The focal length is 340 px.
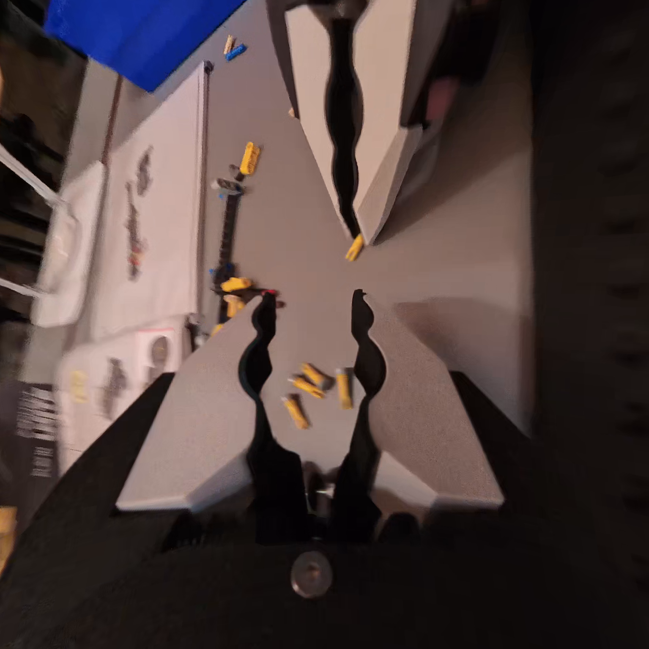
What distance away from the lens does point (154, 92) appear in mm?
417

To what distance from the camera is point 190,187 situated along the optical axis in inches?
12.50

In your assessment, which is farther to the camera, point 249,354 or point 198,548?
point 249,354

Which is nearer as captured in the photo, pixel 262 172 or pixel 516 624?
pixel 516 624

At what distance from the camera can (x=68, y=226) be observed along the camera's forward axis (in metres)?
0.481

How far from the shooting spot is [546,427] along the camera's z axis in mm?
118

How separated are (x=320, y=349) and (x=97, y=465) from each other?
14.1 cm

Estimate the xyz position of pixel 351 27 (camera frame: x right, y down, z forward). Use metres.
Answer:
(0.011, -0.124, 0.148)

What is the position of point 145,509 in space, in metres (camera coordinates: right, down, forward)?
(-0.033, 0.034, 0.060)

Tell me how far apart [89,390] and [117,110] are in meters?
0.397

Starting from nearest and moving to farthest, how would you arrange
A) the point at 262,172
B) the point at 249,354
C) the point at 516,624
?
1. the point at 516,624
2. the point at 249,354
3. the point at 262,172

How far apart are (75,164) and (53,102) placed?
3.779 metres

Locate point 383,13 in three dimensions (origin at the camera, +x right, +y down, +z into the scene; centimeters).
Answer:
(2.0, -10.8, 12.4)

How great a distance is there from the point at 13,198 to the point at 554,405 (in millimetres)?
2721

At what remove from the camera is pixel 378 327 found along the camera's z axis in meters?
0.114

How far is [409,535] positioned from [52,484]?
0.450m

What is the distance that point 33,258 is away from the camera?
63.37 inches

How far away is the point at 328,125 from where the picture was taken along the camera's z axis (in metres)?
0.161

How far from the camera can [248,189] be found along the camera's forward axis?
271mm

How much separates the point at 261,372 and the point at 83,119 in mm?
696

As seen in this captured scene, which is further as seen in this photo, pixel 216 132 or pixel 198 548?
pixel 216 132

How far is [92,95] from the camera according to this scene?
56.4cm

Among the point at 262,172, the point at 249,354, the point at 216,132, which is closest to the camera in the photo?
the point at 249,354
